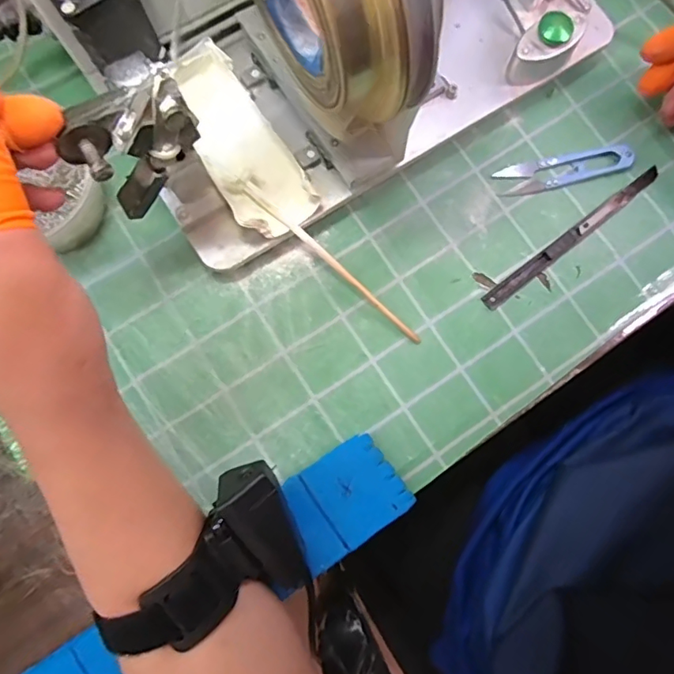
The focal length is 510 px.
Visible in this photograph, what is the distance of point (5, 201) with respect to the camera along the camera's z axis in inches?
8.46

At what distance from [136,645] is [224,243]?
0.234 meters

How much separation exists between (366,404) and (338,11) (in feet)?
0.729

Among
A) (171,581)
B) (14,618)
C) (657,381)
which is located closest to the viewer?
(171,581)

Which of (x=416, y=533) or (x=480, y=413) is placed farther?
(x=416, y=533)

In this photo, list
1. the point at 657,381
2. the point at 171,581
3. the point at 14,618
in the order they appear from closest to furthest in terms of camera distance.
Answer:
the point at 171,581 < the point at 14,618 < the point at 657,381

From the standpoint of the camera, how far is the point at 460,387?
1.128 feet

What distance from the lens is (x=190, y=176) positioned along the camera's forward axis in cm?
32.1

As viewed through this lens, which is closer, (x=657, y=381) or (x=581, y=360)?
(x=581, y=360)

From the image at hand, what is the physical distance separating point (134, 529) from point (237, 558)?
58 mm

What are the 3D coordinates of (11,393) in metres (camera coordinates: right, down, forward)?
(-0.134, 0.024, 0.220)

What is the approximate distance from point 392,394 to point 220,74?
23.8 cm

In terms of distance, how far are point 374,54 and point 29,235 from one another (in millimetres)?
164

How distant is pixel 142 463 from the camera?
26.0 centimetres

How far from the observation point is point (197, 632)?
0.247 meters

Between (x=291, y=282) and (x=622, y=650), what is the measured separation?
286 mm

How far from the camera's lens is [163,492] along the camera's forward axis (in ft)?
0.866

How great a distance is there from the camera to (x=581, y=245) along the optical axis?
360 mm

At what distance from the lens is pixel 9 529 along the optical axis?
33.8 cm

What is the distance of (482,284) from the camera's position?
0.357 meters

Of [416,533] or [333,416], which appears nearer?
[333,416]

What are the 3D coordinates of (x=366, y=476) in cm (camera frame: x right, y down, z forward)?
(1.9, 9.0, 32.2)

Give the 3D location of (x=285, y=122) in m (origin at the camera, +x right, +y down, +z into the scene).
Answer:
(-0.035, -0.150, 0.368)
